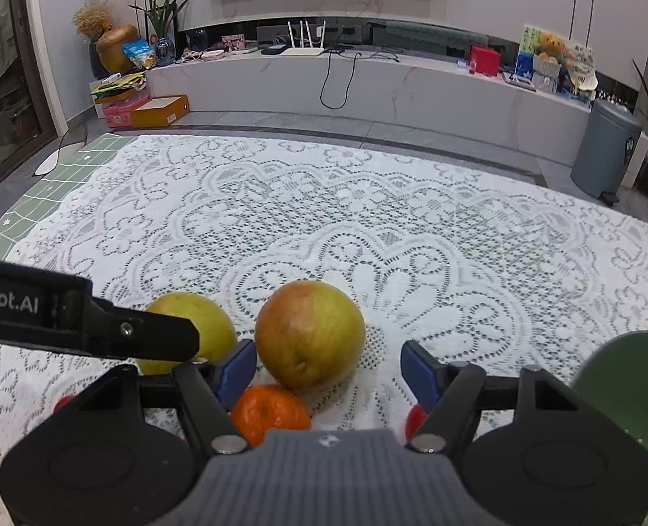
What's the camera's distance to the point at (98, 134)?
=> About 1.72 m
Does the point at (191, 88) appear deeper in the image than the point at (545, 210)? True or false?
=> True
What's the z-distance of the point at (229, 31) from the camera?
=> About 1.67 m
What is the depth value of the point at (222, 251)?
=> About 0.30 m
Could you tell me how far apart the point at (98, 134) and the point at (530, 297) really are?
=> About 2.36 m
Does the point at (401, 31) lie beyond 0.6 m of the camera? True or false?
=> True
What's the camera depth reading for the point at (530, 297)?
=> About 0.25 m
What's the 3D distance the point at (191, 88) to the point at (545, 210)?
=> About 1.93 m
